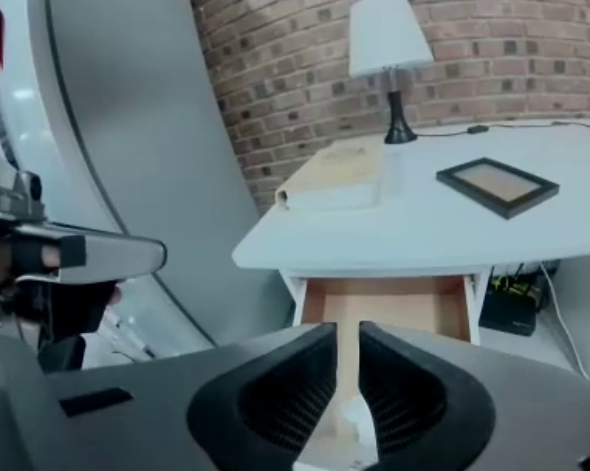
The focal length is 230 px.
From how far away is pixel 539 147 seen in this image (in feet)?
0.959

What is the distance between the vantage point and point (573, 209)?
158mm

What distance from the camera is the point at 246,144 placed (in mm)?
896

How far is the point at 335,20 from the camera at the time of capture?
527 millimetres

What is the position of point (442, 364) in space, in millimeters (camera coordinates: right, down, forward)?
(45, 44, 62)

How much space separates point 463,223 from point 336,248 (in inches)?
6.16

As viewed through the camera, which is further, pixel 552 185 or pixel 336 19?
pixel 336 19

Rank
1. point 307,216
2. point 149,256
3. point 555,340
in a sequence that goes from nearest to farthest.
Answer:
point 149,256 → point 307,216 → point 555,340

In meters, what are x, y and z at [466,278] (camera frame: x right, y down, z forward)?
(0.262, 0.075, 0.301)

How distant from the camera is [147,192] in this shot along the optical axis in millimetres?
568

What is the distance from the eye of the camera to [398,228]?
266 mm

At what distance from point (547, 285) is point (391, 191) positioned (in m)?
0.921

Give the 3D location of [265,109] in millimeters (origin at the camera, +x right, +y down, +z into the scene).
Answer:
(-121, -444, 780)

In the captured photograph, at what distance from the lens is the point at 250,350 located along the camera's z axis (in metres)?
0.084

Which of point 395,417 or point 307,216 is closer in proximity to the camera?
point 395,417

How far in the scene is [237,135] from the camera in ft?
2.902

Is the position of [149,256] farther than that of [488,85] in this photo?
No

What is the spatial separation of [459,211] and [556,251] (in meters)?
0.126

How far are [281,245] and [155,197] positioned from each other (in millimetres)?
446

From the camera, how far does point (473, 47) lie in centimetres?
41.3

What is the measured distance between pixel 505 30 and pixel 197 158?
1018 millimetres

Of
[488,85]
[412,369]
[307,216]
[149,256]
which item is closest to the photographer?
[412,369]

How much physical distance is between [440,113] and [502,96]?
21.4 centimetres
